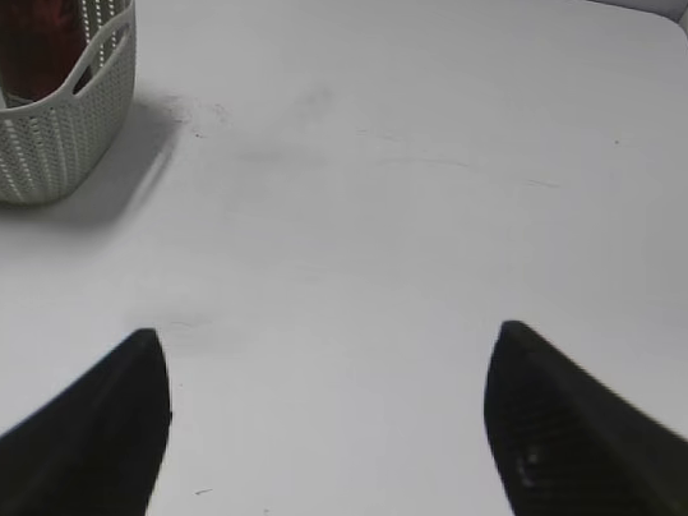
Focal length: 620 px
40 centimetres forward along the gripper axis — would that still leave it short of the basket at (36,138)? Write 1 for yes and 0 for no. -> 0
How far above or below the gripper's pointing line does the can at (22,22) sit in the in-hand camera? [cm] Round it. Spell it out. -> Up by four centimetres.
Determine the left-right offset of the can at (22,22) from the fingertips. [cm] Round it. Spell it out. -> Left by seventeen centimetres.
